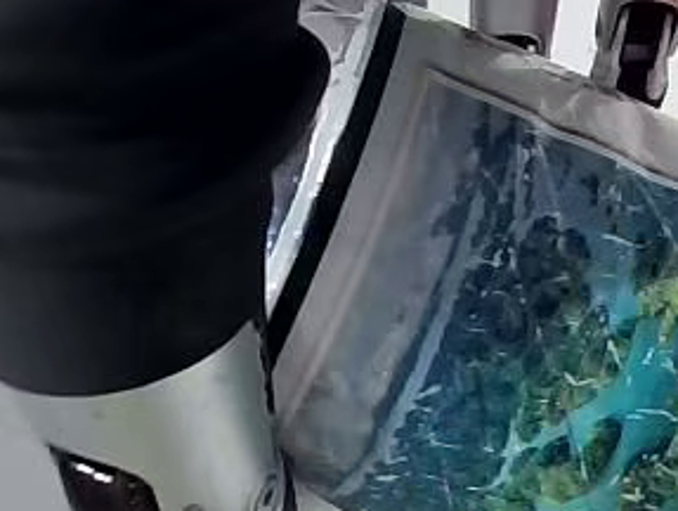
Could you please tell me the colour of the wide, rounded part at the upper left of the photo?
It is black.
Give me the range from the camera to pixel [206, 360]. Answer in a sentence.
The camera sees pixel [206, 360] at a depth of 6.5 centimetres.
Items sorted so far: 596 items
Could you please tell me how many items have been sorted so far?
So far, 596 items have been sorted.
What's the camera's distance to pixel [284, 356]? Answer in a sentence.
The distance from the camera to pixel [284, 356] is 8.4 centimetres.
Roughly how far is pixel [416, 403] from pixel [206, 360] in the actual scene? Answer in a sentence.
In the real scene, pixel [416, 403] and pixel [206, 360] are separated by 3.0 centimetres, point to point.
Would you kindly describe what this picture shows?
A close-up shows a black and silvery-grey cylindrical part on the left, beside a shiny, clear-surfaced item with a grey border, a black strip and a blue, green and turquoise pattern.
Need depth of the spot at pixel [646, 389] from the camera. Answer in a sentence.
From the viewpoint of this photo, the spot at pixel [646, 389] is 8.5 centimetres away.
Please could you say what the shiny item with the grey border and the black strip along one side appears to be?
It looks like a flat, plastic-covered package or pouch, though I can't be certain exactly what it is.
